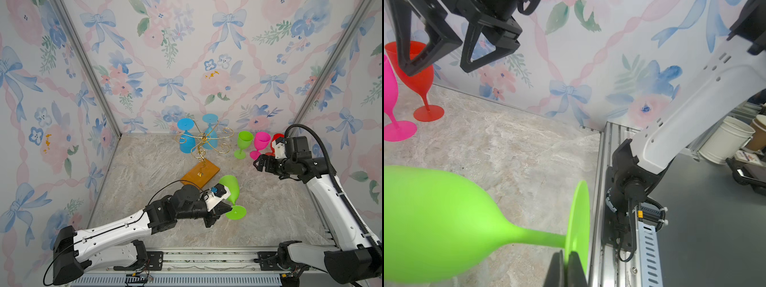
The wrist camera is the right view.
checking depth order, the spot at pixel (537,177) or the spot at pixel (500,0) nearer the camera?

The spot at pixel (500,0).

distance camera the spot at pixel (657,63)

~552 mm.

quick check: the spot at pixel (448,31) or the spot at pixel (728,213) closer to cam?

The spot at pixel (448,31).

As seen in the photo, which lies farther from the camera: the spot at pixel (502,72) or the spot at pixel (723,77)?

The spot at pixel (502,72).

